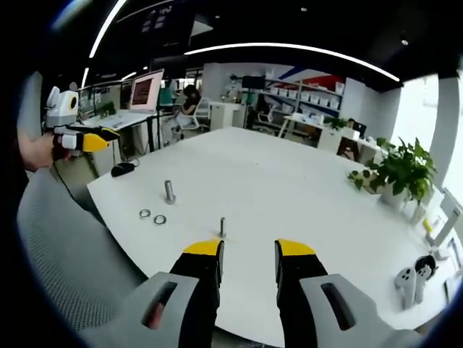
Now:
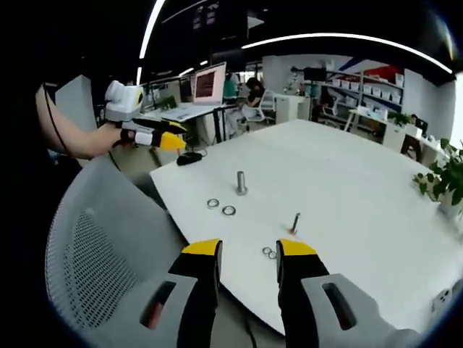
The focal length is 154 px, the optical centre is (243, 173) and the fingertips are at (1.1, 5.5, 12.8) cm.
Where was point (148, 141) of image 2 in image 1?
[73, 145]
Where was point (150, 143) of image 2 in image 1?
[74, 146]
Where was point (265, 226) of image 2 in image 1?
[194, 233]
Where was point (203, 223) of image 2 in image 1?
[137, 234]
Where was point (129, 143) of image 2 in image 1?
[68, 154]
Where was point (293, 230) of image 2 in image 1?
[221, 233]
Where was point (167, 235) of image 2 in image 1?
[107, 249]
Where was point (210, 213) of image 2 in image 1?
[142, 223]
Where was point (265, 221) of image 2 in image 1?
[194, 227]
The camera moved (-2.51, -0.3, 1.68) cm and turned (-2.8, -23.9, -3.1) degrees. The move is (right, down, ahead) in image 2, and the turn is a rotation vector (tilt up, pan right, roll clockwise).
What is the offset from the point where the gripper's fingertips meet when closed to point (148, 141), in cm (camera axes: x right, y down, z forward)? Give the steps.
Match in image 1: (73, 145)
Lens distortion: too large to triangulate
Depth ≈ 23.5 cm
Right of the camera ≈ -17.2 cm
Down from the camera ≈ -5.7 cm
From the fingertips = (right, down, depth) − fingertips = (-17.2, -5.7, 23.5) − (1.1, 5.5, 12.8) = (-18.3, -11.2, 10.7) cm
Would closing now pinch that exact spot? no
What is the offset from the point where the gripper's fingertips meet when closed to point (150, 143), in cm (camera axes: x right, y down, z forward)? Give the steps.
Match in image 1: (74, 146)
Lens distortion: too large to triangulate
Depth ≈ 23.8 cm
Right of the camera ≈ -17.0 cm
Down from the camera ≈ -5.4 cm
From the fingertips = (right, down, depth) − fingertips = (-17.0, -5.4, 23.8) − (1.1, 5.5, 12.8) = (-18.1, -10.9, 11.0) cm
Would closing now pinch that exact spot? no
